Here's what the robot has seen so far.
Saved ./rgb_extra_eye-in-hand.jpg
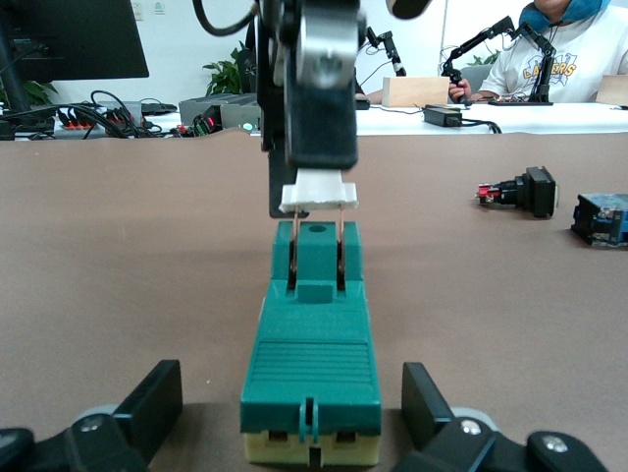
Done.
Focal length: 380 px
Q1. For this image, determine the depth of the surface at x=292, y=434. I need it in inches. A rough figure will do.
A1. 5 inches.

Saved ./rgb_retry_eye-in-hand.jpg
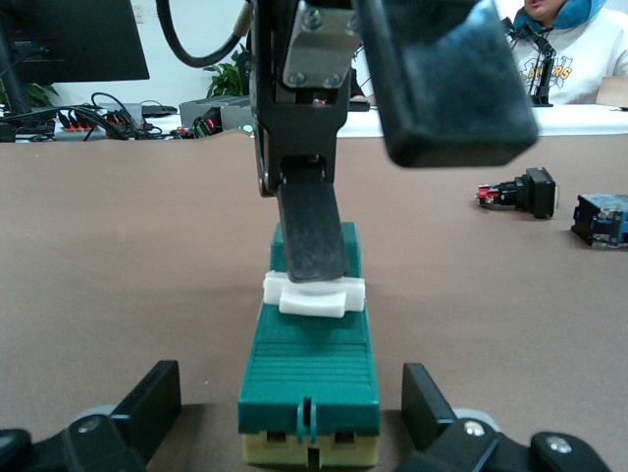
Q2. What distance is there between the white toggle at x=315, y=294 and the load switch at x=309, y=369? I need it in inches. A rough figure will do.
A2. 1 inch.

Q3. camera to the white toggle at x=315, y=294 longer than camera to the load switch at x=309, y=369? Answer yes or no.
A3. Yes.

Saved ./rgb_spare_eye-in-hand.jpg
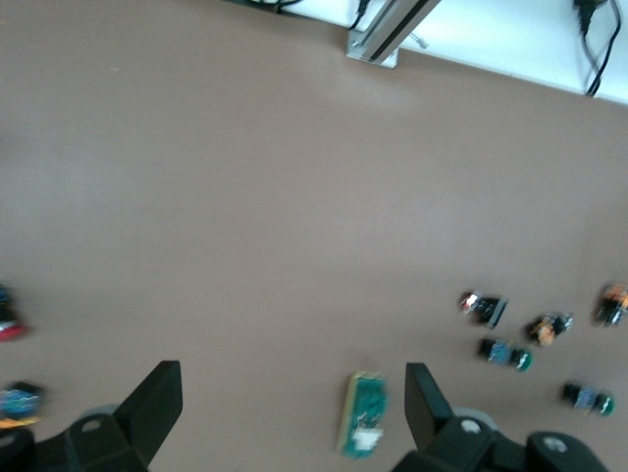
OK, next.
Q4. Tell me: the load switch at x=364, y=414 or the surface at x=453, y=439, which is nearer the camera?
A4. The surface at x=453, y=439.

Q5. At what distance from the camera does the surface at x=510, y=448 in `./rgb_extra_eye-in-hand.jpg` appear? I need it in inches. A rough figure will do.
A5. 4 inches.

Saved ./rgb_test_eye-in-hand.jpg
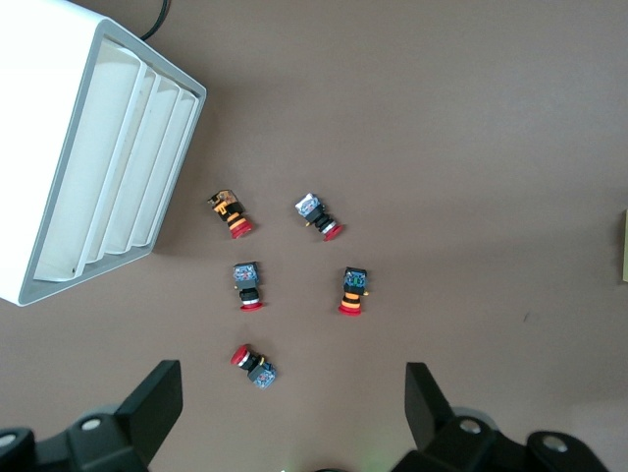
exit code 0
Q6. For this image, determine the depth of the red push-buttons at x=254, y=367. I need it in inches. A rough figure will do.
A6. 26 inches.

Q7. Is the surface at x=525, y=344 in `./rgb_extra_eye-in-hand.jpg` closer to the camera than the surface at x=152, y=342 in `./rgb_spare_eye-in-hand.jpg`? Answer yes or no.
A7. Yes.

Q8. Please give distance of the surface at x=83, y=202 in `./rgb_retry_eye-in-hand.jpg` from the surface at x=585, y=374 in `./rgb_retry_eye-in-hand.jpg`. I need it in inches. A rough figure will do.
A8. 17 inches.

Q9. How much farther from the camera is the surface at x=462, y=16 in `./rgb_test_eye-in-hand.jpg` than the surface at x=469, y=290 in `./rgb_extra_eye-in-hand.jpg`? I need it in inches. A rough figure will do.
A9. 14 inches.

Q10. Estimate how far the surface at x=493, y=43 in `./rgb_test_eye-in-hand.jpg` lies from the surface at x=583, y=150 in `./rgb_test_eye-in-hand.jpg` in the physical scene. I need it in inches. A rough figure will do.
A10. 9 inches.

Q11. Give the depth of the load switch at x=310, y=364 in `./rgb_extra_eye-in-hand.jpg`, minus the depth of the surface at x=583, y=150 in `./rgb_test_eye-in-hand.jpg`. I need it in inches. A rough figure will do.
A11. -19 inches.

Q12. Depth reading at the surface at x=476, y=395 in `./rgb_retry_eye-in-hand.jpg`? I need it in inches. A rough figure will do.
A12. 6 inches.

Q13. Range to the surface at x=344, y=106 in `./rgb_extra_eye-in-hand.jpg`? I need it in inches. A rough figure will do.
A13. 7 inches.

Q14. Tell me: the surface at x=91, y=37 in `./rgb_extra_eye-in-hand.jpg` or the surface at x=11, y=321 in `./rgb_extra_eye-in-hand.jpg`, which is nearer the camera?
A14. The surface at x=11, y=321 in `./rgb_extra_eye-in-hand.jpg`.

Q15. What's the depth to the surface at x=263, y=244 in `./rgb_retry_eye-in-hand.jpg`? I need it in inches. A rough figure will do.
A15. 11 inches.

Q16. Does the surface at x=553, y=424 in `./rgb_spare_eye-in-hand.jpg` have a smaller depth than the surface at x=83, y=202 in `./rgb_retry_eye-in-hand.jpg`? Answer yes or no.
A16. No.

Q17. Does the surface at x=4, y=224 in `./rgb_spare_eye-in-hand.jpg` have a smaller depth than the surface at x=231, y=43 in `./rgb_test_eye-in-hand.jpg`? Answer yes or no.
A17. Yes.

